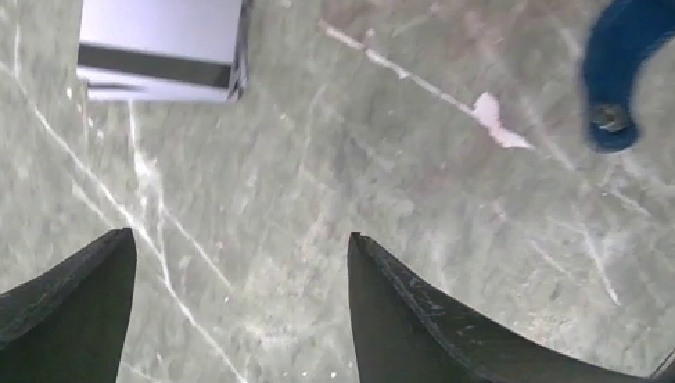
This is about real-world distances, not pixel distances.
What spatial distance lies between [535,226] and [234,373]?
17.3 cm

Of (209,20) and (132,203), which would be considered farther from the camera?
(132,203)

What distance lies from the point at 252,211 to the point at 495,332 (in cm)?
23.1

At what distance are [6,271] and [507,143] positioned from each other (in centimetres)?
29.0

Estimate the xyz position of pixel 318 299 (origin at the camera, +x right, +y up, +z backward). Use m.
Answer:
(-0.011, -0.055, -0.313)

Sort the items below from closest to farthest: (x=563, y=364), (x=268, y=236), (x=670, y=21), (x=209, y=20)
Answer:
(x=563, y=364), (x=670, y=21), (x=209, y=20), (x=268, y=236)

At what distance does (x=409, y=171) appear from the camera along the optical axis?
0.296 metres

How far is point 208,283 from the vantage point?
0.321m

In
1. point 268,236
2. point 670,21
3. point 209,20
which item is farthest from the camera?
point 268,236

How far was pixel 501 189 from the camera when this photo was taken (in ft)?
0.957

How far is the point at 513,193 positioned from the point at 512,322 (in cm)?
6.3

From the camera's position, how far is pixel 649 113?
0.278 m

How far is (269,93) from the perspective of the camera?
301mm

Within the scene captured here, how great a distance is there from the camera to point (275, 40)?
0.296m

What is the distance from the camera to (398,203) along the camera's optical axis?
0.983 feet

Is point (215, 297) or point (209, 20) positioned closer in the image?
point (209, 20)

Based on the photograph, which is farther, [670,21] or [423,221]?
[423,221]

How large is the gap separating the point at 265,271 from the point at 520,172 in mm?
135

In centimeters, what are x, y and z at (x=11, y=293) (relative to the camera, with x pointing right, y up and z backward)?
(-5.5, -1.7, -9.5)

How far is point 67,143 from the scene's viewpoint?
321 mm

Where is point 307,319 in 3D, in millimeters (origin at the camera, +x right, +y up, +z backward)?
(-17, -67, -316)

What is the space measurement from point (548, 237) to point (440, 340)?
0.224 metres

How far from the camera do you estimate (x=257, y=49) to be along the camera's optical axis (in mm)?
298
